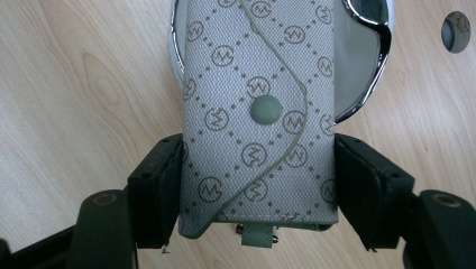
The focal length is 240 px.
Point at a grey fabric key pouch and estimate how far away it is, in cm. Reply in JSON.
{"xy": [258, 169], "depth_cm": 8.1}
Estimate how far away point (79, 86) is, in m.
0.191
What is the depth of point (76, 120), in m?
0.193
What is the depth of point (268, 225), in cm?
8.5
